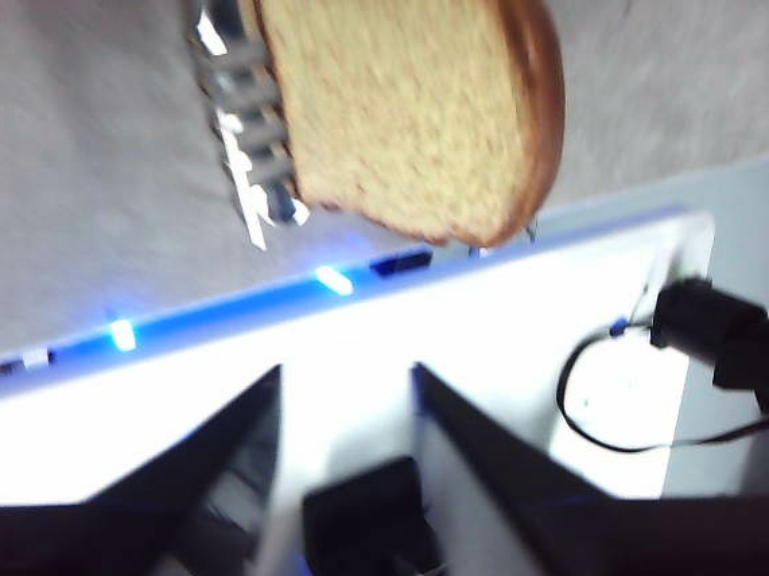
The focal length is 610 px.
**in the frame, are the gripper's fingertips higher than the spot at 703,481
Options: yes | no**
yes

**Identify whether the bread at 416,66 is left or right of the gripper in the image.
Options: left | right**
right

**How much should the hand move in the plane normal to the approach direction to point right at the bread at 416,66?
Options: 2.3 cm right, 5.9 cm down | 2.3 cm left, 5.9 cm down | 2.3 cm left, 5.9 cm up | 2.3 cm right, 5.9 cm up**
2.3 cm right, 5.9 cm up

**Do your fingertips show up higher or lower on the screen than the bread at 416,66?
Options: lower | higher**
lower

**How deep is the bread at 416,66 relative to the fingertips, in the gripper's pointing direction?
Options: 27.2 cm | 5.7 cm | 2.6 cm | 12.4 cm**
12.4 cm

